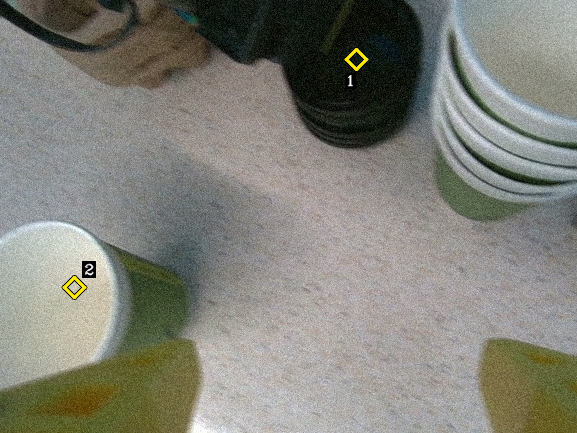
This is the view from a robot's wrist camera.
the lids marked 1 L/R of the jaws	right
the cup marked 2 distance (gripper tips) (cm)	23
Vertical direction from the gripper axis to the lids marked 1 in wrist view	up
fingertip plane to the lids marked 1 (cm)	23
